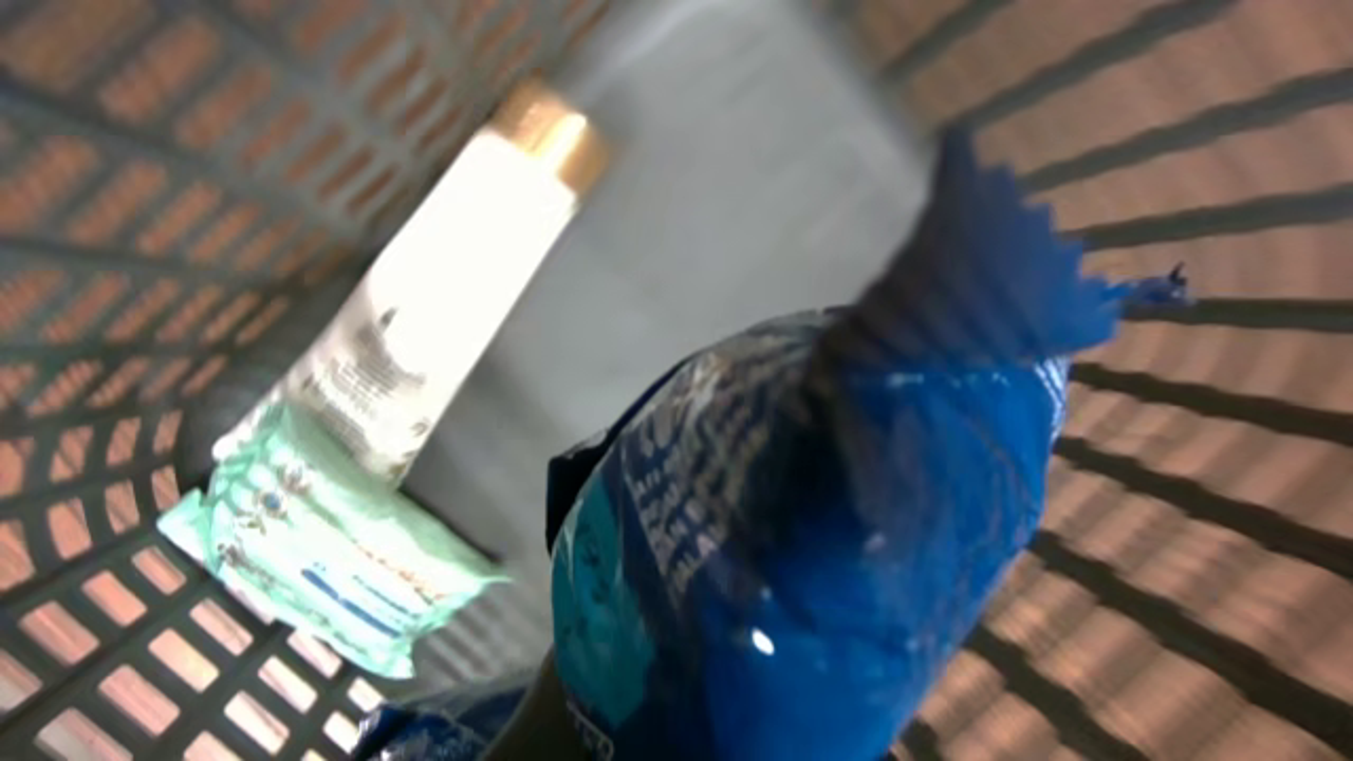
1. What does the mint-green packet measure lengthwise?
Options: 11.2 cm | 21.3 cm
11.2 cm
2. how far away is the mint-green packet from the camera in this shot
Options: 27.9 cm | 8.7 cm | 15.6 cm
27.9 cm
3. The mint-green packet — how wide is it in reality?
Options: 4.0 cm | 7.2 cm
7.2 cm
